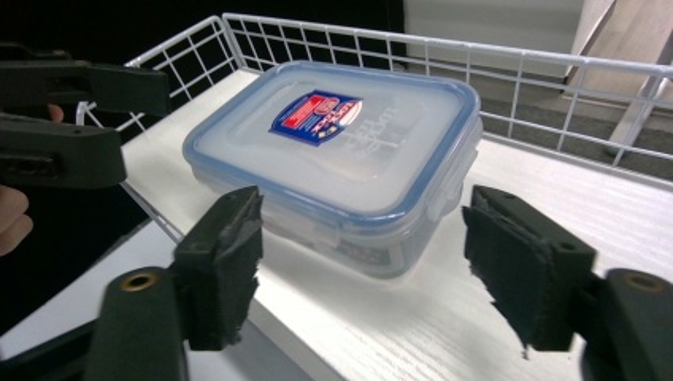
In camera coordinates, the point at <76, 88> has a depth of 18.5cm.
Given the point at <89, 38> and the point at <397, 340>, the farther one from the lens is the point at <89, 38>.
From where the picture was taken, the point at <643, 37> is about 160.3cm away.
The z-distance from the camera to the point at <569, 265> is 6.3cm.
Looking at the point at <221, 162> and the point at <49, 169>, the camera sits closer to the point at <49, 169>.
